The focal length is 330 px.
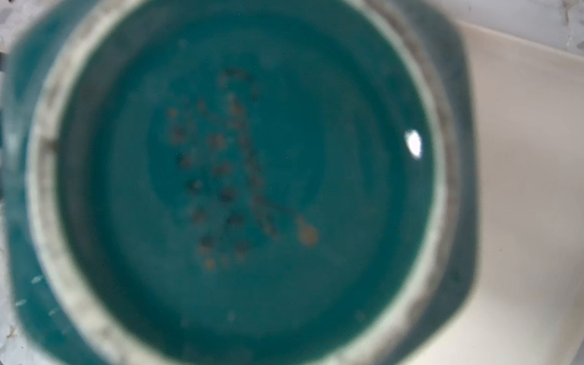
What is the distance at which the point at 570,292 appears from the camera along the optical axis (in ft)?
0.71

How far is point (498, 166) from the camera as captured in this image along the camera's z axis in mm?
242

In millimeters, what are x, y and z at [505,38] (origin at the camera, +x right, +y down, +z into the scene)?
(156, -100, 258)

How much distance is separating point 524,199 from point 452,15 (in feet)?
0.47

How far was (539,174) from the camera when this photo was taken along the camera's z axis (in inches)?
9.26

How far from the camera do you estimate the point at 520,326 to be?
0.22 metres

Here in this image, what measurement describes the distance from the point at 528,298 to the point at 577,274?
30mm

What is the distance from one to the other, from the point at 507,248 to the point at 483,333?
51 mm

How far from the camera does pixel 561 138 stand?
0.778 ft

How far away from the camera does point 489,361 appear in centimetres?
21.8

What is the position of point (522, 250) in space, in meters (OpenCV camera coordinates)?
(0.142, 0.039, 0.227)

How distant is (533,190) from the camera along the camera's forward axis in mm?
234

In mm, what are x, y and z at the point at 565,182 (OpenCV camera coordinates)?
(170, -1, 231)

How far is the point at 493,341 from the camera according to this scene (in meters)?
0.22

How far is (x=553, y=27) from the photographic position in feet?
0.85
